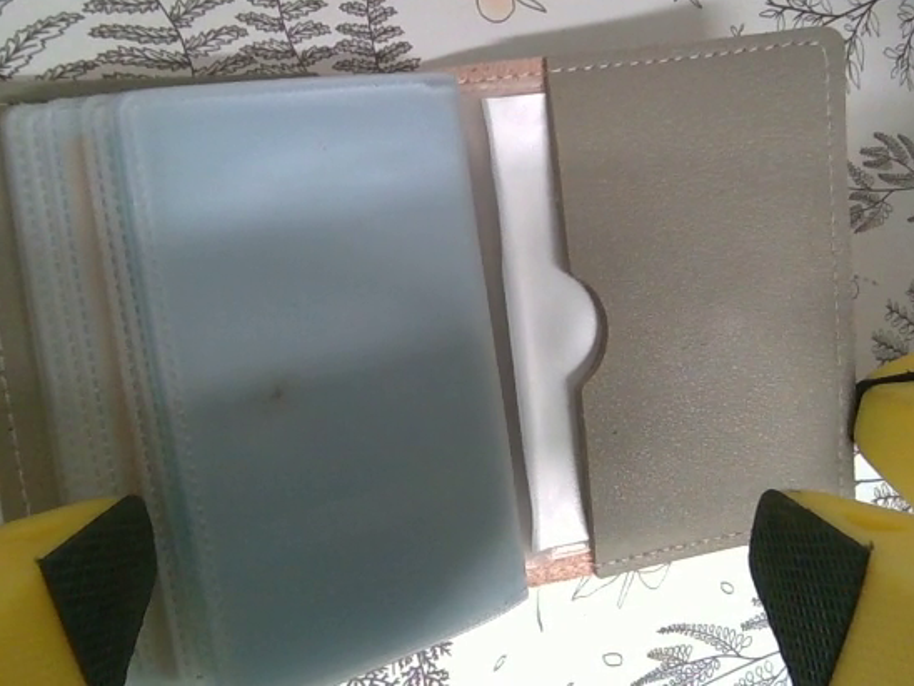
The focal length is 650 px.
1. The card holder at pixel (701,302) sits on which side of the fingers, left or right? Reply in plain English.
Measured against the claw, the card holder at pixel (701,302) lies right.
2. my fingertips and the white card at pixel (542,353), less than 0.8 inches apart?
No
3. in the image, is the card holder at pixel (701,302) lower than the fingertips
No.
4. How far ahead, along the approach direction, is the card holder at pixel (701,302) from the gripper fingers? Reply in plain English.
Along the tool axis, the card holder at pixel (701,302) sits beyond the tool tip by 4.4 centimeters.
